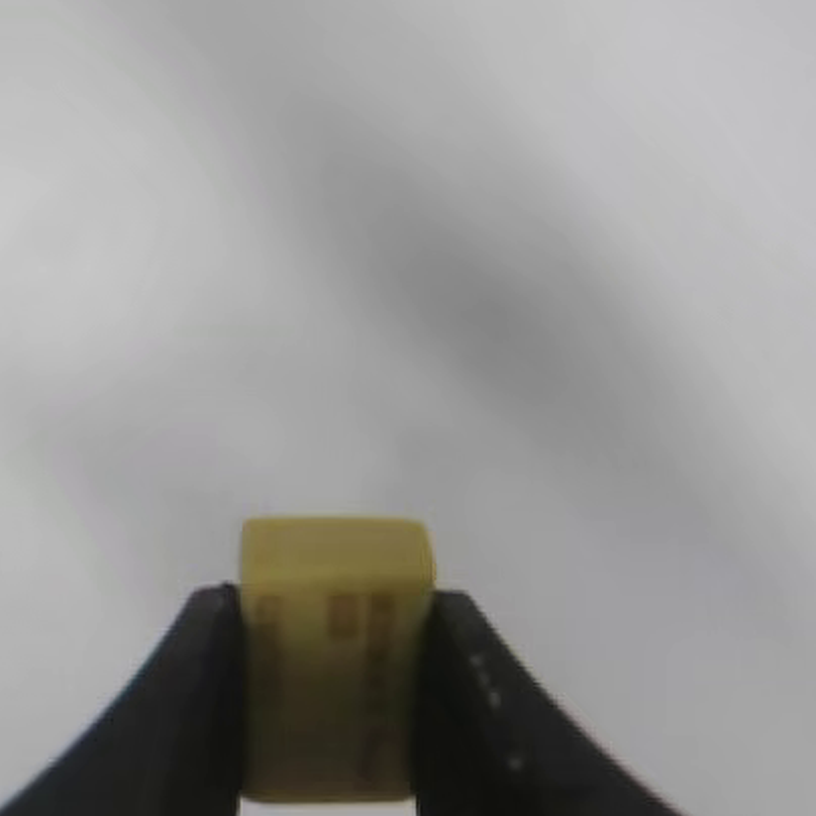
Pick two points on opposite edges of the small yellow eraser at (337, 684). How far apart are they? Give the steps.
Real span ≈ 3.3 cm
Edge pixels: (337, 516), (337, 802)
Span in the image = 802 - 516 = 286 px
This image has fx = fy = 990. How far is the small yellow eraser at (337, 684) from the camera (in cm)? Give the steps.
Depth = focal length × real span / span in the image = 990 × 3.3 / 286 = 11.4 cm
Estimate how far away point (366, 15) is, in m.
0.187
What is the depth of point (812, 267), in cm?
20.5
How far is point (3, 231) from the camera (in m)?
0.189
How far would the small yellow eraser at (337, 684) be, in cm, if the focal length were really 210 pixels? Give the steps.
Depth = focal length × real span / span in the image = 210 × 3.3 / 286 = 2.4 cm
